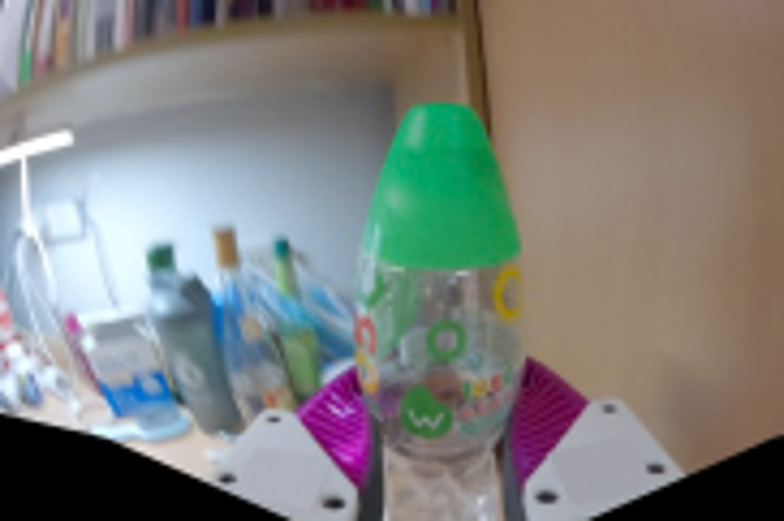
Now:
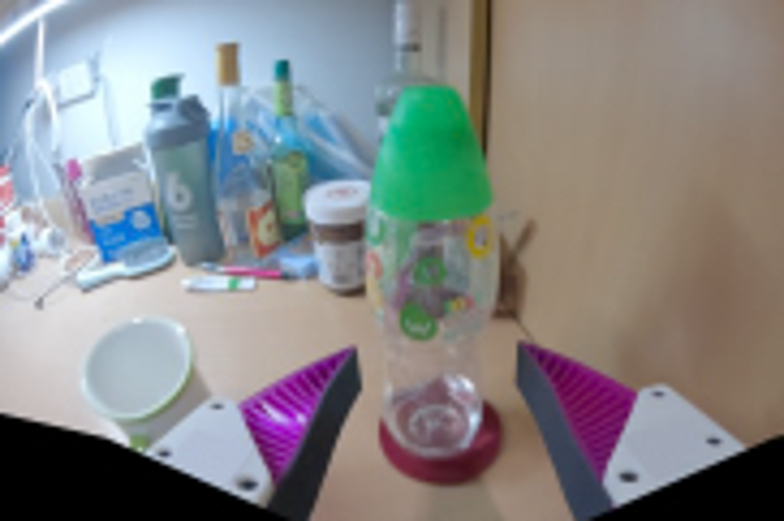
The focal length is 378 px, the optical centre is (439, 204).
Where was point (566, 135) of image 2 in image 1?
[582, 323]
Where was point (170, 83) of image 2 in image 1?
[165, 254]
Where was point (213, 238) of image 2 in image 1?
[229, 410]
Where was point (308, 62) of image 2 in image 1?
[301, 221]
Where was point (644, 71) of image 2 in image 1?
[659, 270]
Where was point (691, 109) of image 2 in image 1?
[706, 308]
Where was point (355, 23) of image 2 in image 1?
[344, 179]
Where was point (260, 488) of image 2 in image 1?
on the gripper
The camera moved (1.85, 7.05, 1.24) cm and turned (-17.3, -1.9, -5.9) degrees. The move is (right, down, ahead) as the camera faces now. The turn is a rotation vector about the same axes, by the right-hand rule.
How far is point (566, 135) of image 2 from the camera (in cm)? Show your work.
Same point in image 1: (582, 323)
Lens distortion: too large to triangulate
Depth ≈ 26.4 cm
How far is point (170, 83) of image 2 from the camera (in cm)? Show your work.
Same point in image 1: (165, 254)
Lens distortion: too large to triangulate
Depth ≈ 40.4 cm
